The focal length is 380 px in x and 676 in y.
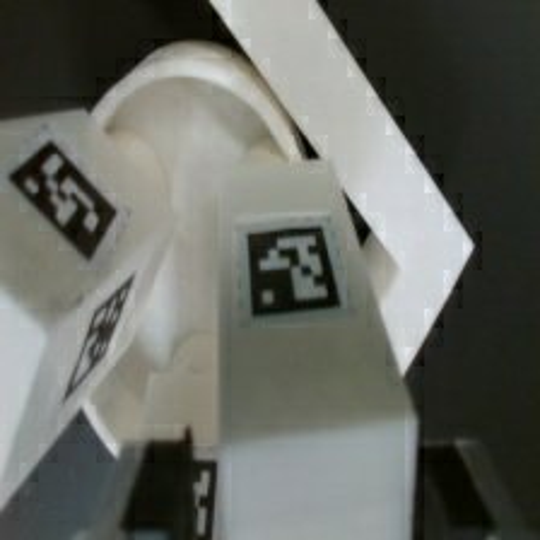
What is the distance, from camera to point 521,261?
179 millimetres

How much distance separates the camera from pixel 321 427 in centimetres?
6.5

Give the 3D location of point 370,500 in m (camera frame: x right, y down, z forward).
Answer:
(0.017, 0.024, 0.069)

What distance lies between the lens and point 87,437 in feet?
0.619

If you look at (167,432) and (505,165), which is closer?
(167,432)

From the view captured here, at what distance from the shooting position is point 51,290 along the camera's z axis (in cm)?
7.8

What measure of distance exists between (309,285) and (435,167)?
10.4 centimetres

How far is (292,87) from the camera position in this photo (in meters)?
0.125

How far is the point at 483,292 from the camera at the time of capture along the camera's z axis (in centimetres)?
18.2

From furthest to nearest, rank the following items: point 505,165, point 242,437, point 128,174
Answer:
point 505,165 > point 128,174 > point 242,437

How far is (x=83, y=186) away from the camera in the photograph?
10.1 centimetres

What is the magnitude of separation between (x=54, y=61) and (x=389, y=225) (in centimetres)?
13.2

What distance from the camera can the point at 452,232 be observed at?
0.142 m

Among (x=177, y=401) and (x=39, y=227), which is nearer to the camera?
(x=39, y=227)

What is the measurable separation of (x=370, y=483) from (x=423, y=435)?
0.147 m

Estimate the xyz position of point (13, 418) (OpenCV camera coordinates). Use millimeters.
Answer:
(-51, 17, 75)

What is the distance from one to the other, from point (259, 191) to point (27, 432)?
6.4cm
